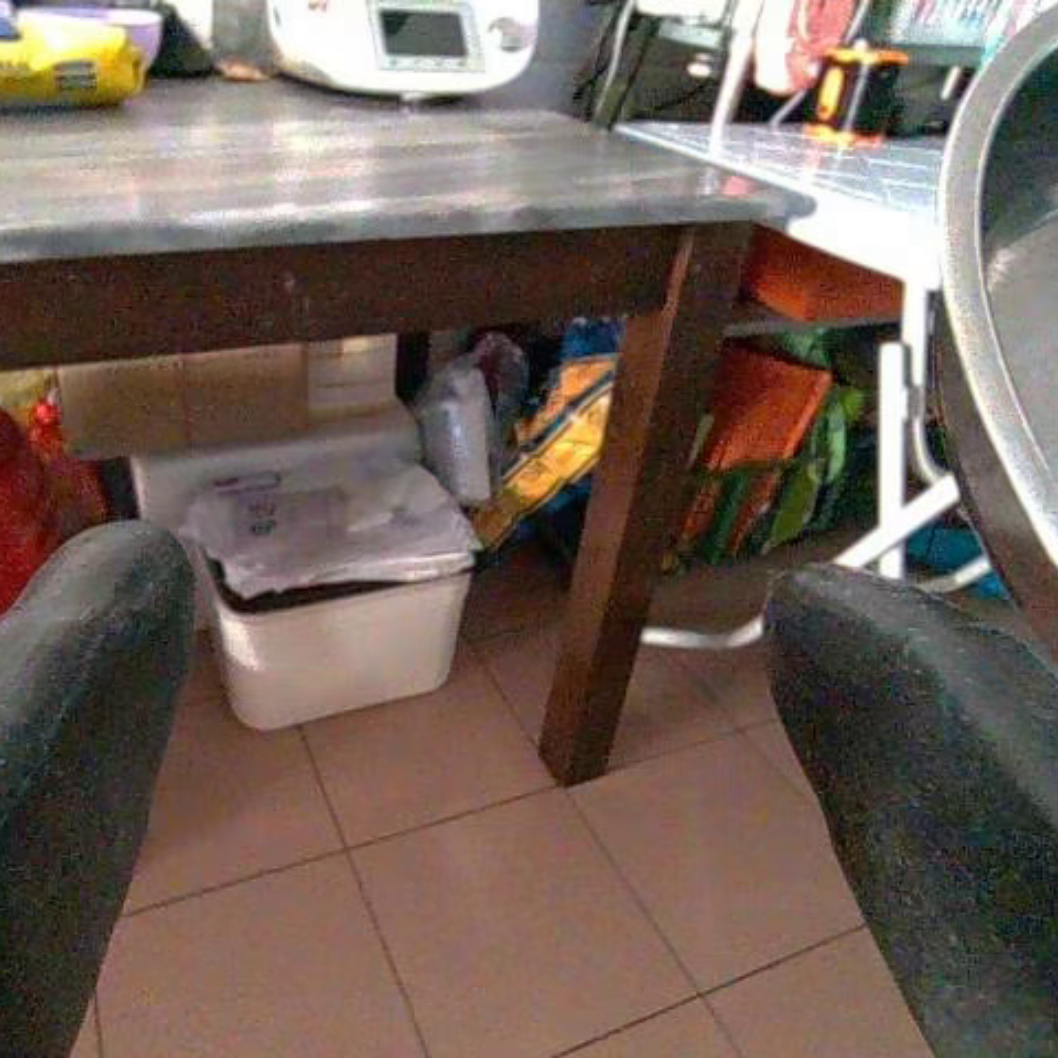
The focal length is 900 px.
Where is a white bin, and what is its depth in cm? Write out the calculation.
Position in the image: (333, 655)
Endpoints: (221, 661), (454, 645)
Span in the image = √((454 - 221)² + (661 - 645)²) = 234 px
Actual span ≈ 28.6 cm
Distance from the camera = focal length × actual span / span in the image = 900 × 28.6 / 234 = 110.0 cm
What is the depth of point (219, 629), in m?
1.016
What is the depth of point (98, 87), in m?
0.754
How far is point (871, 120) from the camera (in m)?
0.927
